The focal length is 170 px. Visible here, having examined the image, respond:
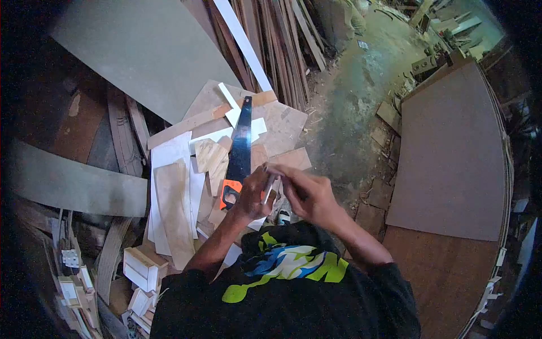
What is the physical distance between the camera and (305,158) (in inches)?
27.59

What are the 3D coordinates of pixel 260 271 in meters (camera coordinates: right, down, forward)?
(-0.029, 0.197, 0.299)

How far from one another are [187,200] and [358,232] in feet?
2.085

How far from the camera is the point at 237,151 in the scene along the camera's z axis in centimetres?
69.0

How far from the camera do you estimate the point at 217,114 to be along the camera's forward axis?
2.340ft

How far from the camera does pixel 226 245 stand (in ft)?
1.093

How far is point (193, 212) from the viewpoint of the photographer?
0.651 meters

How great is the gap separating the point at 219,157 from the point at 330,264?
0.552 meters

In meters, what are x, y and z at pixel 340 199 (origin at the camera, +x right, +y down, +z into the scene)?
(0.562, 0.244, 1.423)

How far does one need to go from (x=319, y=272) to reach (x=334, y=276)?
3.2 centimetres

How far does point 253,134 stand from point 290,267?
539 mm

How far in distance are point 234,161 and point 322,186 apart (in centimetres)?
49.9

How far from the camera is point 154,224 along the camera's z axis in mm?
606

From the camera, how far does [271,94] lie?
29.48 inches

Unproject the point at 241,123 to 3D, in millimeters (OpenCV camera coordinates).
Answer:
(-145, -205, 712)

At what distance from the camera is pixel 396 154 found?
1409mm

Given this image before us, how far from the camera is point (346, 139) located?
1461mm

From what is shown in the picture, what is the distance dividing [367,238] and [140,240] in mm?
954
